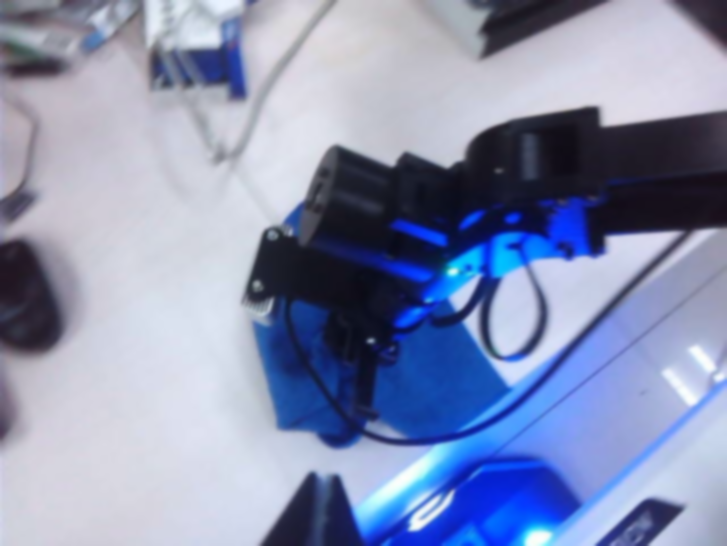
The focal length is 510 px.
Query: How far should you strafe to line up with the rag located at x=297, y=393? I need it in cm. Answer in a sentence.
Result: Taken left-right from the claw, the rag located at x=297, y=393 is located 5.3 centimetres left.
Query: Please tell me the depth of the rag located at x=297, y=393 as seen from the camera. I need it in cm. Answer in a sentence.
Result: The rag located at x=297, y=393 lies at roughly 41.3 centimetres from the camera.
